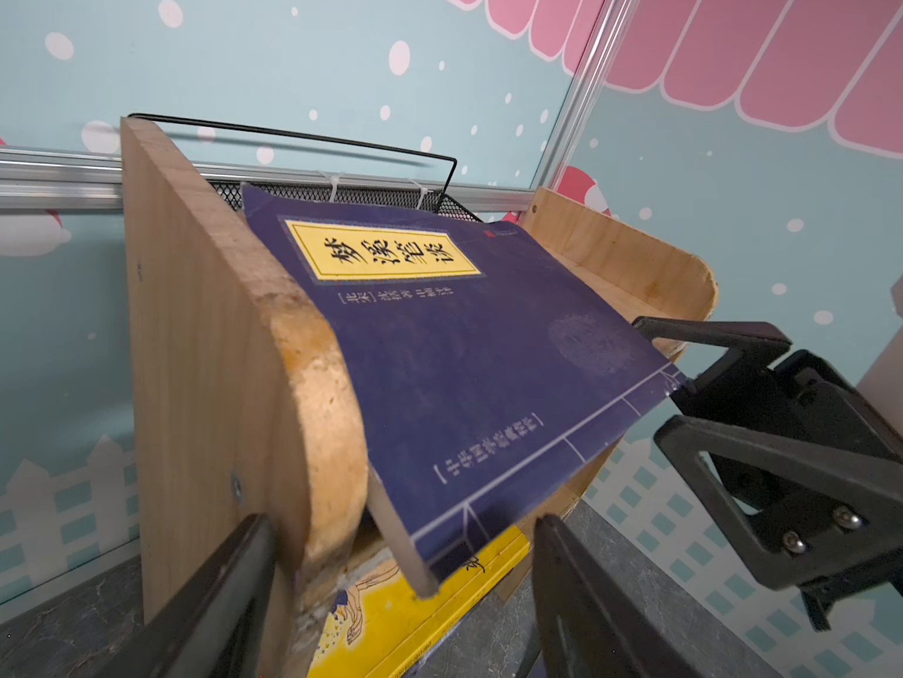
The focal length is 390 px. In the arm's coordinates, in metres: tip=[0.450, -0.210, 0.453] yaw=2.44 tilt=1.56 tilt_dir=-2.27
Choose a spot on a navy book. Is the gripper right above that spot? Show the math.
Navy book: at (471, 364)
Where the gripper would land: (398, 541)
Offset right in the picture ≈ 0.021 m
Offset up in the picture ≈ 0.052 m
Picture right, in the arm's axes = (cos(yaw), sin(yaw)) = (cos(2.44), sin(2.44)) = (-0.764, 0.645)
Picture up, in the arm's axes = (-sin(yaw), cos(yaw)) = (-0.645, -0.764)
Move = offset right × picture right + offset up × picture up = 0.021 × (-0.764, 0.645) + 0.052 × (-0.645, -0.764) = (-0.050, -0.026) m
New position = tip + move = (0.450, -0.210) + (-0.050, -0.026) = (0.400, -0.236) m
Length of the move = √((-0.050)² + (-0.026)²) = 0.056 m
Lined up (within 0.02 m)? 0.056 ≥ 0.02, so no
